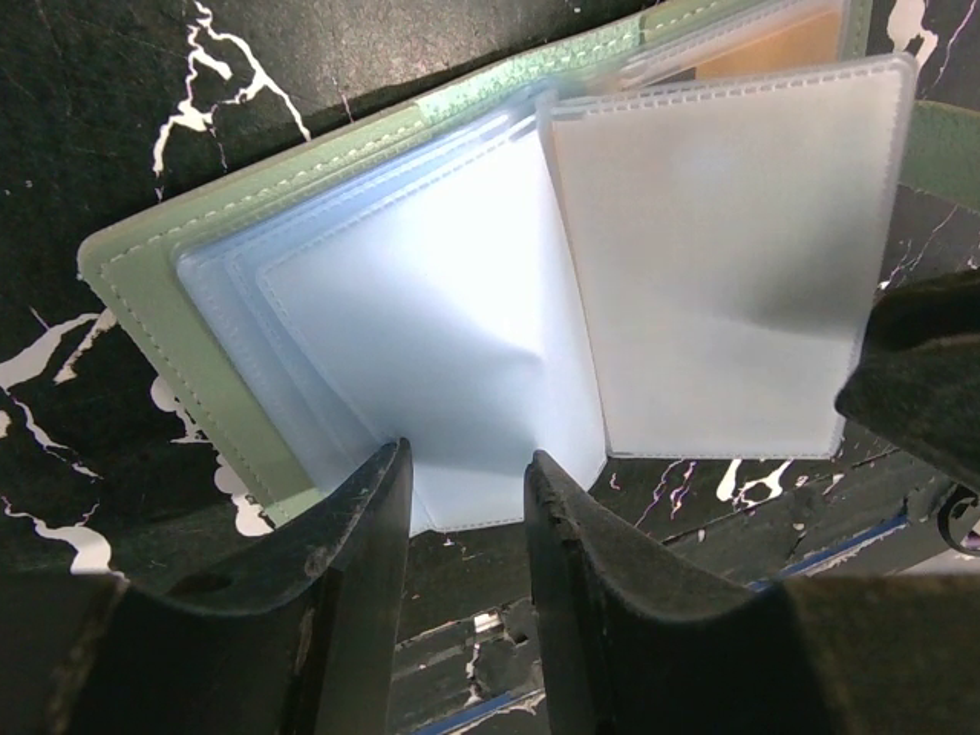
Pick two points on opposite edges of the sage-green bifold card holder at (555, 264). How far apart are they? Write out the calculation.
True size ≈ 12.8 cm
Edges: (148, 354), (893, 199)
Apparent size = sqrt((893 - 148)^2 + (354 - 199)^2) = 761 px
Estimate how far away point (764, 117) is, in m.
0.107
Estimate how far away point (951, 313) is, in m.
0.120
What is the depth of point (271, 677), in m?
0.052
